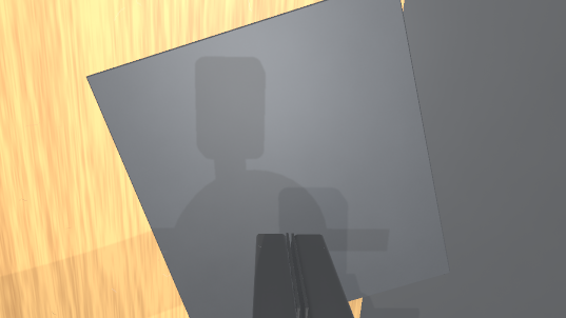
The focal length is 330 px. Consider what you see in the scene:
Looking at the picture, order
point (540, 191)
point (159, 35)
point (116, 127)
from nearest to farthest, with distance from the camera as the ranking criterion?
point (116, 127)
point (159, 35)
point (540, 191)

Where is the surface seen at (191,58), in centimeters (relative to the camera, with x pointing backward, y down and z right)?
(-15.7, -4.8, -4.4)

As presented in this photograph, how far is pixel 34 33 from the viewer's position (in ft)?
0.695

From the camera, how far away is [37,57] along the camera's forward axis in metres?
0.215

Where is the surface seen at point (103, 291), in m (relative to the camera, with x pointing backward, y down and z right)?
(-0.260, 0.106, -0.144)

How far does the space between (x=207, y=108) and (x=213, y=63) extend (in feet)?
0.072

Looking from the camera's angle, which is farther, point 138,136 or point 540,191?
point 540,191

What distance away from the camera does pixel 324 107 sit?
0.169 m

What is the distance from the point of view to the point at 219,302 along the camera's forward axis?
0.623 feet

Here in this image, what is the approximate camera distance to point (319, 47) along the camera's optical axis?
16.2 cm

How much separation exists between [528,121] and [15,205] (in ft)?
1.272

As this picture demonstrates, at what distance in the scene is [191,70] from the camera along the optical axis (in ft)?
0.520

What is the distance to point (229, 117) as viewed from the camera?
16.6 centimetres

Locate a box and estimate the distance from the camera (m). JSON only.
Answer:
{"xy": [281, 152], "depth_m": 0.172}

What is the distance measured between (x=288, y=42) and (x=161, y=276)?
0.677 ft

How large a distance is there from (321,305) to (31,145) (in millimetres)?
244

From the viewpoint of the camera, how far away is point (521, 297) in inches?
11.74

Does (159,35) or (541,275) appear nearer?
(159,35)
